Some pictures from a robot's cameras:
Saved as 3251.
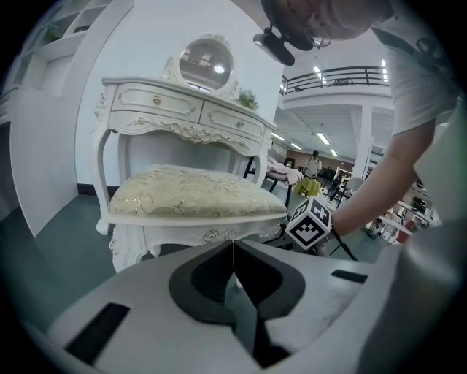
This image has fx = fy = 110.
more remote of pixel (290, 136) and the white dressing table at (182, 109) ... pixel (290, 136)
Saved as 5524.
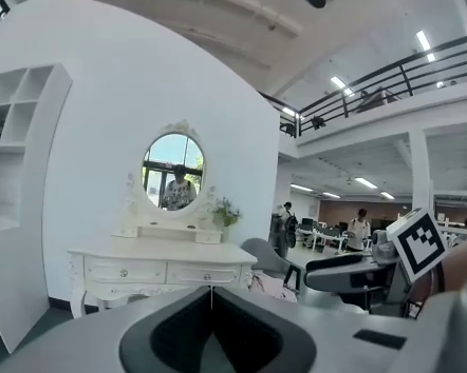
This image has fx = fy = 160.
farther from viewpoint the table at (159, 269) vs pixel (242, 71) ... pixel (242, 71)
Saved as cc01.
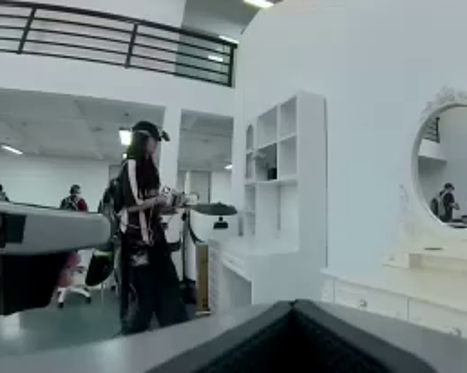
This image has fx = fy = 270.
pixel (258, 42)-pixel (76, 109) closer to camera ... pixel (258, 42)
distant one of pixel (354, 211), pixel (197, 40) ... pixel (197, 40)
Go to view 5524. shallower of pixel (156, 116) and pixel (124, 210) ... pixel (124, 210)
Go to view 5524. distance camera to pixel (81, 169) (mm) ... 819
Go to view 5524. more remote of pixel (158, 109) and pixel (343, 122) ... pixel (343, 122)
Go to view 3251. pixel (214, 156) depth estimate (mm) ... 1019
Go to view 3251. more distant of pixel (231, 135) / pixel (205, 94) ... pixel (231, 135)
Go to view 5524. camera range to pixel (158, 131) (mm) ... 1062
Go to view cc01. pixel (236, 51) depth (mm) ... 3996
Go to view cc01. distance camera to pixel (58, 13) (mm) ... 3311
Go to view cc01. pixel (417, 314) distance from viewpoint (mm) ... 772
